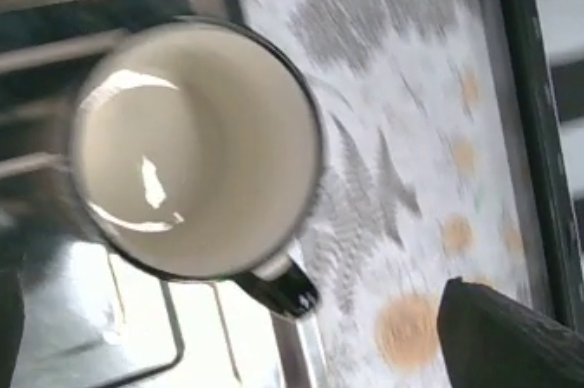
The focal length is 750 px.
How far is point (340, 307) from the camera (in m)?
0.38
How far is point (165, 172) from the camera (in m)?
0.34
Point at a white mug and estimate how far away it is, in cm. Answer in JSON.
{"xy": [194, 155], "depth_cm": 34.3}
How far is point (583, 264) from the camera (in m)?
0.40
